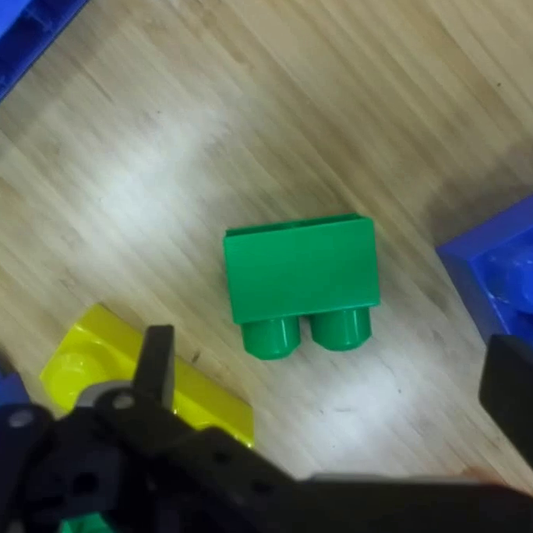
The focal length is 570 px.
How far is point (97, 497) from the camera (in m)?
0.114
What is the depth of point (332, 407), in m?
0.294
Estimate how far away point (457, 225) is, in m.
0.271
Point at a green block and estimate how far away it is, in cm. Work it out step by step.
Pixel: (301, 262)
Edges: (230, 296), (378, 278)
Size in the image = √((378 - 230)² + (296 - 278)²) = 149 px
Real size ≈ 6.1 cm
Distance from the camera = focal length · real size / size in the image = 570 · 6.1 / 149 = 23.3 cm
